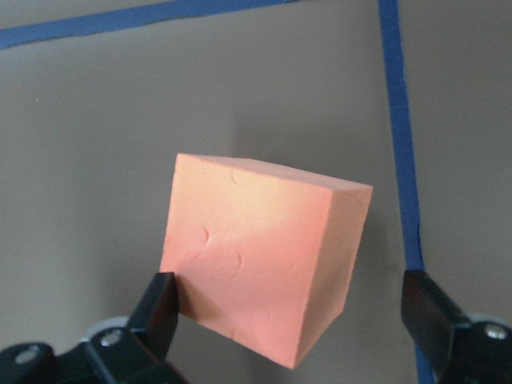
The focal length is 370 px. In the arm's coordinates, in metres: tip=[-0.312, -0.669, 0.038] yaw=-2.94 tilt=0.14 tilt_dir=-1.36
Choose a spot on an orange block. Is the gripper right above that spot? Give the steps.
Orange block: pixel (264, 267)
Spot straight below the gripper: (289, 281)
Gap right in the picture ≈ -0.010 m
Gap up in the picture ≈ 0.014 m
Picture right, in the arm's axes = (cos(yaw), sin(yaw)) = (cos(-2.94), sin(-2.94)) = (-0.980, -0.200)
Picture up, in the arm's axes = (-sin(yaw), cos(yaw)) = (0.200, -0.980)
Move = gap right · picture right + gap up · picture up = -0.010 · (-0.980, -0.200) + 0.014 · (0.200, -0.980) = (0.013, -0.012) m
Goal = tip + move = (-0.312, -0.669) + (0.013, -0.012) = (-0.299, -0.681) m
Distance to move = √(0.013² + (-0.012)²) = 0.018 m
Lined up (within 0.02 m)? 0.018 < 0.02, so yes
